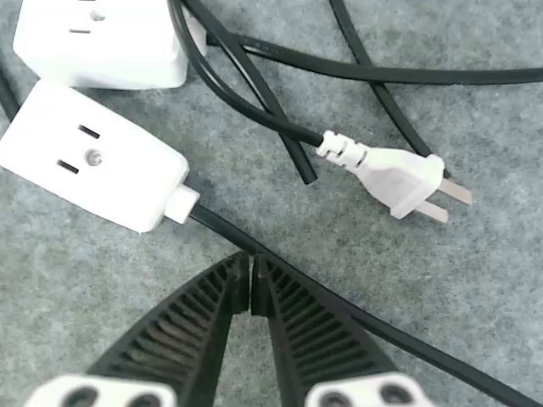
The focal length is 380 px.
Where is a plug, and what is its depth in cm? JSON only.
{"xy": [399, 180], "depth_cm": 12.3}
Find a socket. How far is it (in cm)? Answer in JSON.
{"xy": [94, 165], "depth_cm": 11.3}
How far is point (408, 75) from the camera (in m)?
0.140
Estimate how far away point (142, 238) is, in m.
0.134
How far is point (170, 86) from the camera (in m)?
0.132
